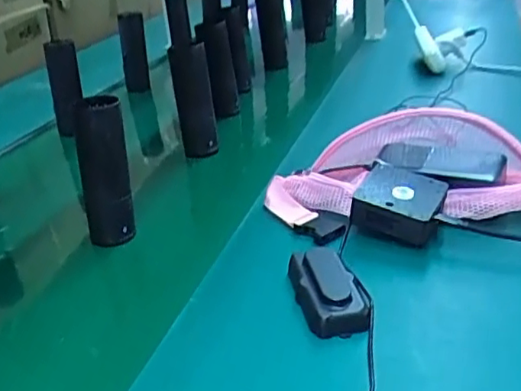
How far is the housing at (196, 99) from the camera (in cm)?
85.9
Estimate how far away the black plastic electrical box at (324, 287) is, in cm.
51.3
